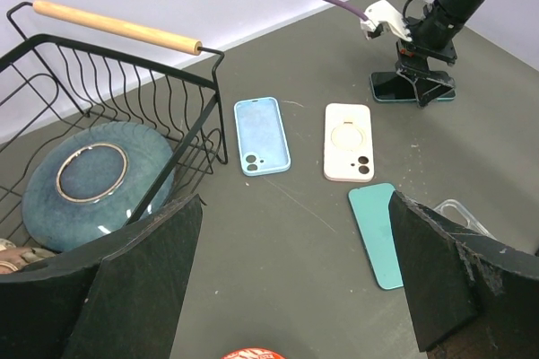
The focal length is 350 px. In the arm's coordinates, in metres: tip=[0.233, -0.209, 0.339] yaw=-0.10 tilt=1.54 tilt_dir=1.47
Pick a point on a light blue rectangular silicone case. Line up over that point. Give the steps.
Light blue rectangular silicone case: pixel (262, 140)
Where the gripper would land: (298, 345)
Error right in the image: about -0.059 m
Error up in the image: about 0.298 m
Image right, in the arm's axes = (cos(yaw), sin(yaw)) = (cos(-0.10), sin(-0.10)) = (0.995, -0.100)
Image up, in the arm's axes = (-sin(yaw), cos(yaw)) = (0.100, 0.995)
Move = error right * image right + error up * image up = -0.059 * (0.995, -0.100) + 0.298 * (0.100, 0.995) = (-0.029, 0.302) m
Target = tip + move = (0.233, -0.209) + (-0.029, 0.302) = (0.204, 0.093) m
Distance to move = sqrt((-0.029)^2 + 0.302^2) = 0.303 m
Already lined up (within 0.02 m)? 0.303 >= 0.02, so no
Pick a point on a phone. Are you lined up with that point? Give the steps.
Phone: pixel (347, 152)
Where the gripper would land: (298, 345)
Error right in the image: about 0.078 m
Error up in the image: about 0.269 m
Image right, in the arm's axes = (cos(yaw), sin(yaw)) = (cos(-0.10), sin(-0.10)) = (0.995, -0.100)
Image up, in the arm's axes = (-sin(yaw), cos(yaw)) = (0.100, 0.995)
Move = error right * image right + error up * image up = 0.078 * (0.995, -0.100) + 0.269 * (0.100, 0.995) = (0.105, 0.260) m
Target = tip + move = (0.233, -0.209) + (0.105, 0.260) = (0.338, 0.051) m
Distance to move = sqrt(0.105^2 + 0.260^2) = 0.280 m
Lined up (within 0.02 m)? 0.280 >= 0.02, so no
